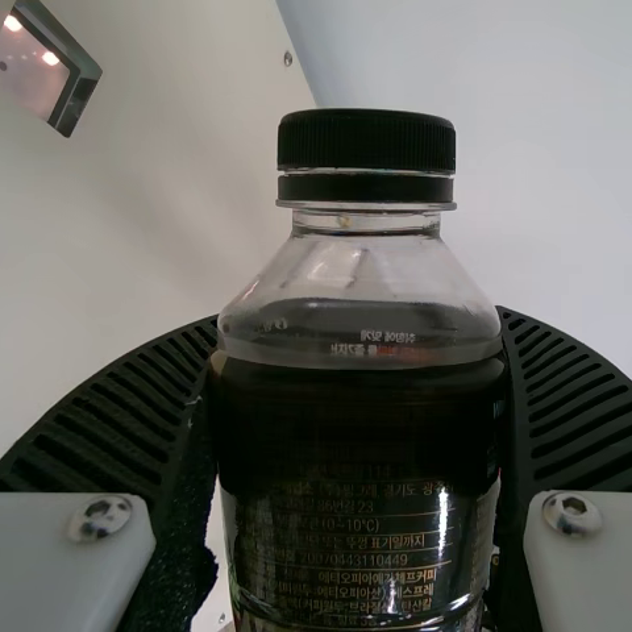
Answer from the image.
(1) Tell me the actual length of the black ribbed cap. I need it in cm.
Solution: 3.6 centimetres
(2) how wide the black ribbed cap is (cm)?
Solution: 1.0 centimetres
(3) Using depth, how far is the black ribbed cap @ column 358, row 138 from the bottle @ column 358, row 374 (cm)?
Solution: 4.3 centimetres
